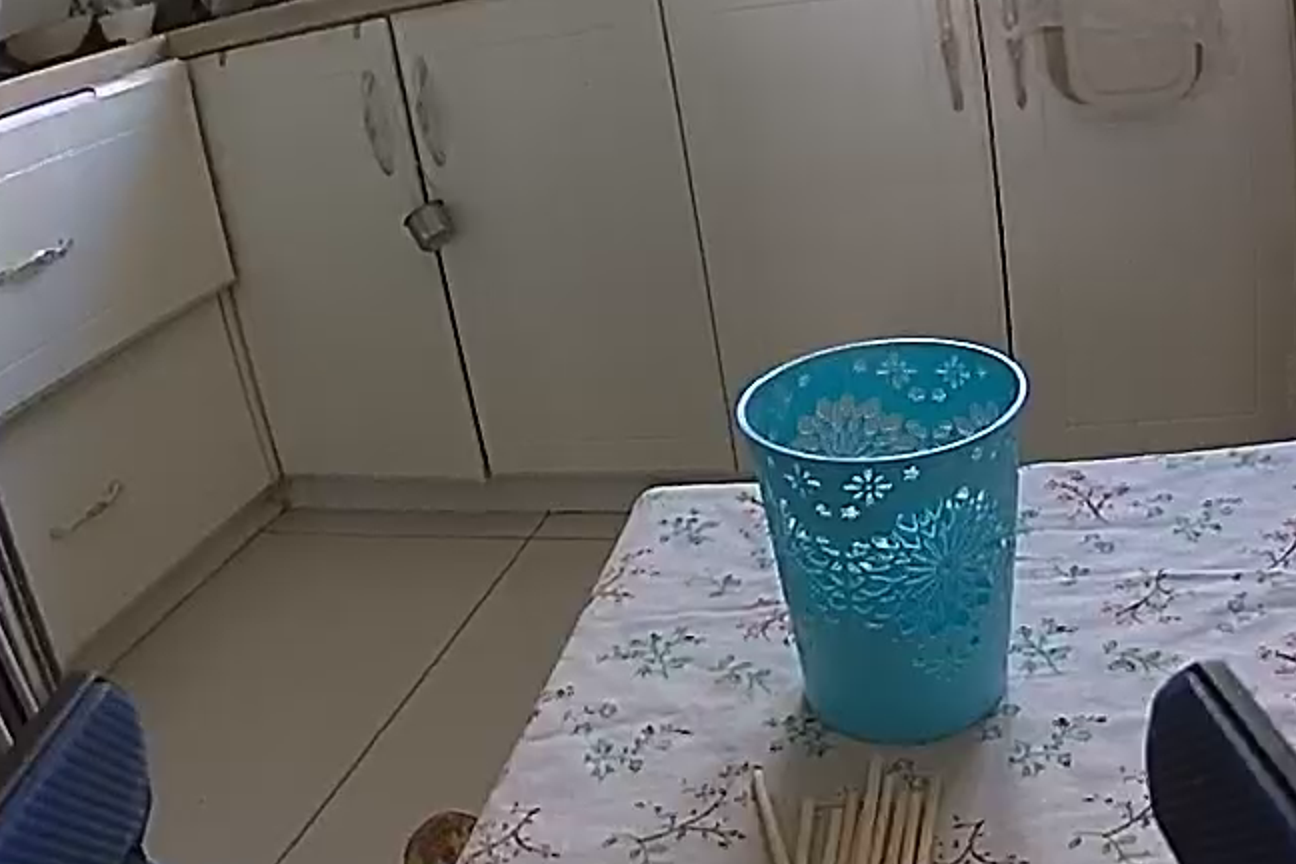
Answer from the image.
- If the right half of the photo were blacked out, could you still see the blue cup?
a: no
b: yes
- a
- Which half of the photo could be discarded by mistake without losing the blue cup, right or left?
a: left
b: right
- a
